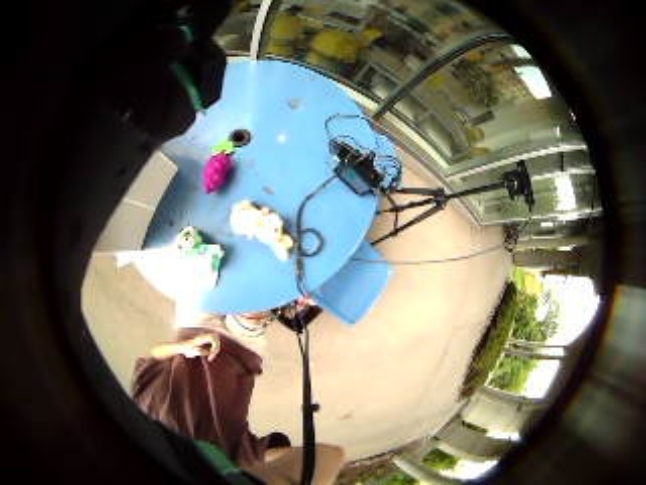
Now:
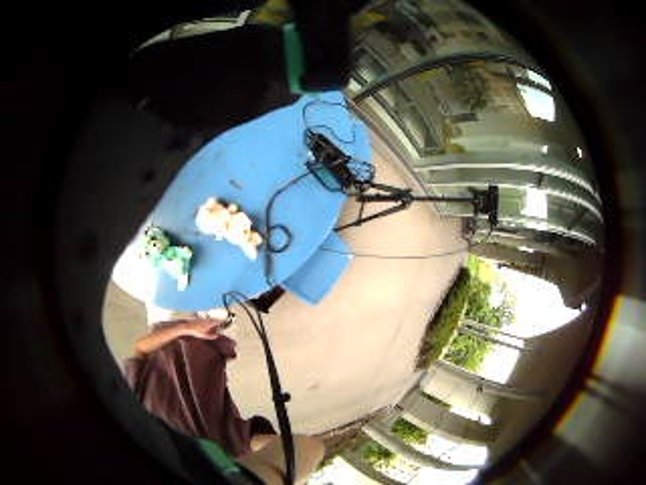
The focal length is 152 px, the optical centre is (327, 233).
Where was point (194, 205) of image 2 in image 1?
[228, 207]
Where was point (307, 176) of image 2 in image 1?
[336, 181]
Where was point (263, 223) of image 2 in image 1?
[294, 226]
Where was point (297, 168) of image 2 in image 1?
[326, 175]
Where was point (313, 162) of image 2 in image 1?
[340, 168]
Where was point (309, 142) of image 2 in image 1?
[334, 150]
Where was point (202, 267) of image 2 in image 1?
[233, 267]
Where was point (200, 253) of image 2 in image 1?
[232, 253]
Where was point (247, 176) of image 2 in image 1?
[279, 183]
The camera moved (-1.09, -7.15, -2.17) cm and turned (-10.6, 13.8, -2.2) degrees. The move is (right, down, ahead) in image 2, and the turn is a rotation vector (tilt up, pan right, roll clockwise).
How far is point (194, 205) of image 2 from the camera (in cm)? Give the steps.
Same point in image 1: (228, 207)
Lens distortion: too large to triangulate
Depth by eye ≈ 29.6 cm
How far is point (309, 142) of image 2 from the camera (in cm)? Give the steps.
Same point in image 1: (334, 150)
Lens distortion: too large to triangulate
Depth by eye ≈ 44.1 cm
